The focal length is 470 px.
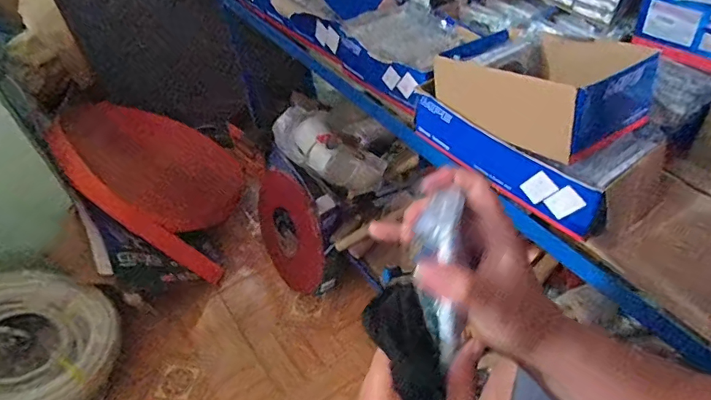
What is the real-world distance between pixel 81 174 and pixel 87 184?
0.107 feet

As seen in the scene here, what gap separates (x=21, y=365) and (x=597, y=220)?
1402 mm

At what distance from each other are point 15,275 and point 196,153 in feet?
2.16

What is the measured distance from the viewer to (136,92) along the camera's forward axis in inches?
72.71

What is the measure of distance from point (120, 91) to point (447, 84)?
64.11 inches

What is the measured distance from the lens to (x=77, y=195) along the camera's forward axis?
4.170 ft

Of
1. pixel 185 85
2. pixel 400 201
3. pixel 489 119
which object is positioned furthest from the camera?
pixel 185 85

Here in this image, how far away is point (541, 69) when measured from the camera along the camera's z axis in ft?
2.05

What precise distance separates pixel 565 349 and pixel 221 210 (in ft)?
4.38

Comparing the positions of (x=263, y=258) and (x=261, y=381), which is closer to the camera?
(x=261, y=381)

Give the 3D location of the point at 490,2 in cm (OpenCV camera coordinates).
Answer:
(24.2, -35.2, 84.4)

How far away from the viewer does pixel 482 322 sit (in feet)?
1.03

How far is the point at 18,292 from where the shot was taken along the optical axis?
1.22 meters

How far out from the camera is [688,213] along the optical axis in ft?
1.99

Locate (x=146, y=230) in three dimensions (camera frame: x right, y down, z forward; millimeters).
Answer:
(-600, 89, 1368)

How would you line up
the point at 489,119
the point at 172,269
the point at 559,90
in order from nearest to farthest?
1. the point at 559,90
2. the point at 489,119
3. the point at 172,269

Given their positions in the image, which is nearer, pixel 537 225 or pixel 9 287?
pixel 537 225

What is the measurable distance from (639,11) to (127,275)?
126.8 centimetres

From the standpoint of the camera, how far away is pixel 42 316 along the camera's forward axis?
126.3 cm

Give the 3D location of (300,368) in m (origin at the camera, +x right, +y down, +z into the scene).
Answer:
(-0.142, 0.442, 1.212)

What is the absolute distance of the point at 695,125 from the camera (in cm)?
57.4

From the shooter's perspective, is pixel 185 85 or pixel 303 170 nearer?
pixel 303 170

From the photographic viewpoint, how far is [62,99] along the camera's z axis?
176.2cm
